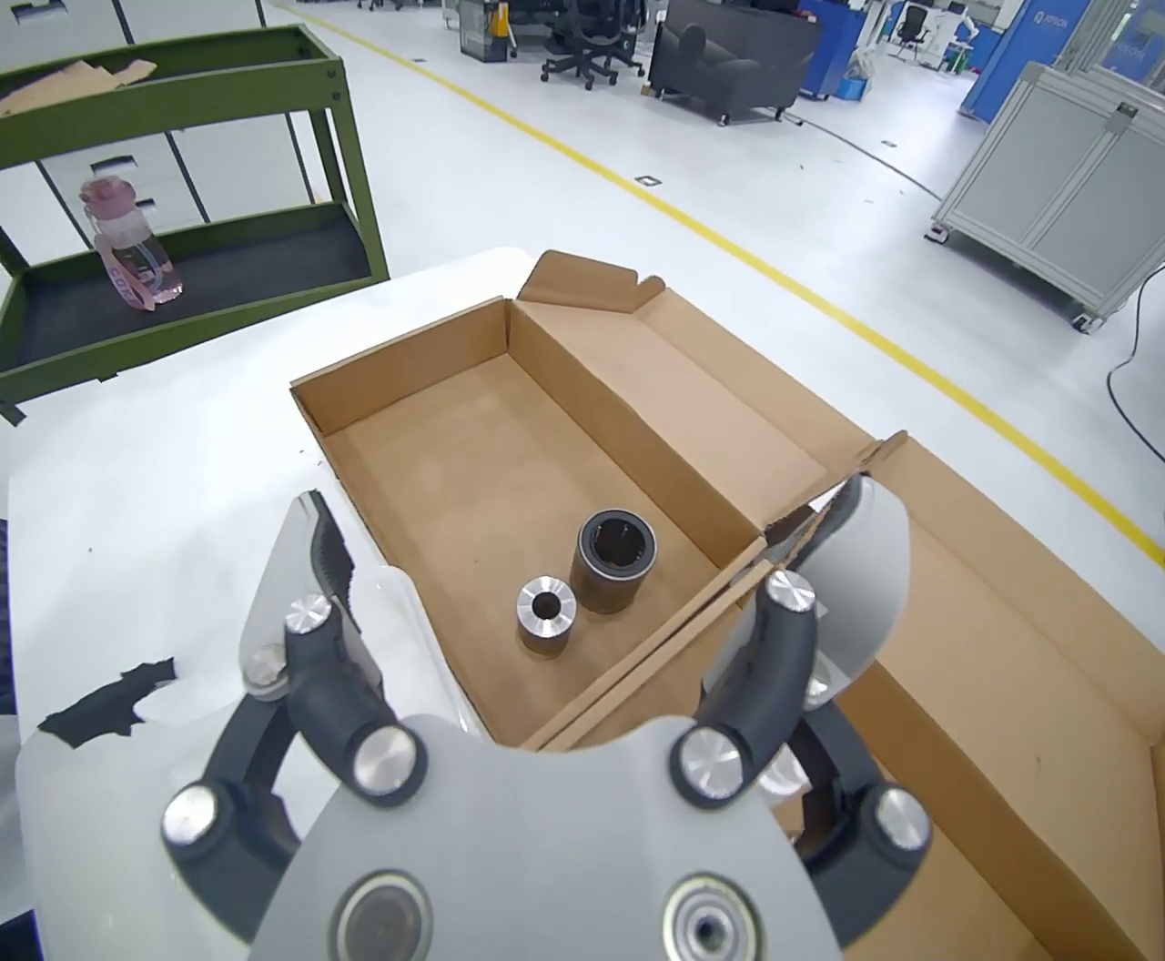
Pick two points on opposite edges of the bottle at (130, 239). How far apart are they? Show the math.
Actual span ≈ 9.2 cm
Endpoints: (101, 255), (150, 230)
Span in pixels = √((150 - 101)² + (255 - 230)²) = 55 px
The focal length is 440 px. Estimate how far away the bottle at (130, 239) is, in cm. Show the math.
Distance from the camera = focal length · actual span / span in pixels = 440 · 9.2 / 55 = 73.6 cm
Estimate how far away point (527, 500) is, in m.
0.37
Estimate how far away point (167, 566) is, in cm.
32.6
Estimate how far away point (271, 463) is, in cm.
38.4
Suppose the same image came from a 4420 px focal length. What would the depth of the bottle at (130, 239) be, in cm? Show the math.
Distance from the camera = focal length · actual span / span in pixels = 4420 · 9.2 / 55 = 739.3 cm
